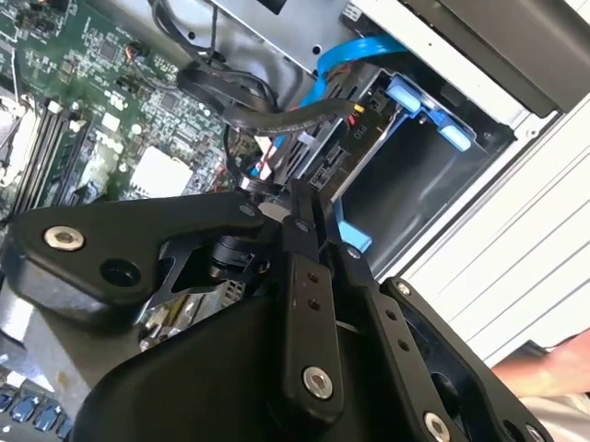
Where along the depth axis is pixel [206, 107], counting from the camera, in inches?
11.8 inches

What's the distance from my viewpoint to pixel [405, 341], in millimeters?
86 millimeters

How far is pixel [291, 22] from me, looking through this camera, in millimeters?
207 millimeters

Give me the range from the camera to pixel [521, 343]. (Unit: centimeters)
42.8 centimeters

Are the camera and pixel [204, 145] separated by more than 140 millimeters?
yes

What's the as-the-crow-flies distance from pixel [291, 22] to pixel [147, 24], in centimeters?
15.4 centimeters

